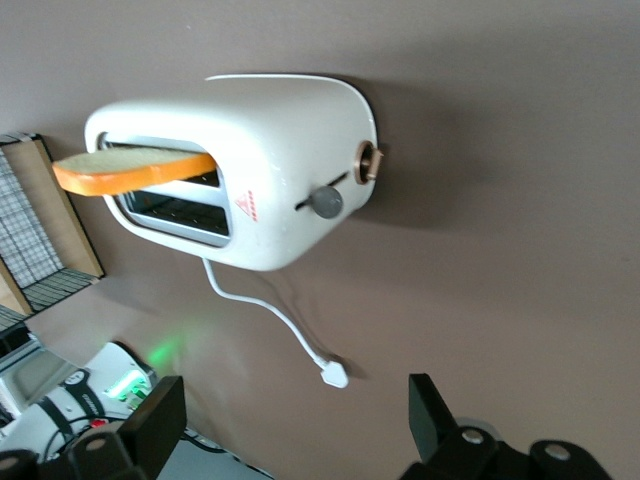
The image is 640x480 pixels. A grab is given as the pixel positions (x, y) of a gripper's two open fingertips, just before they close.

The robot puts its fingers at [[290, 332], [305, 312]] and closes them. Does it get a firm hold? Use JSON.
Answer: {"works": true}

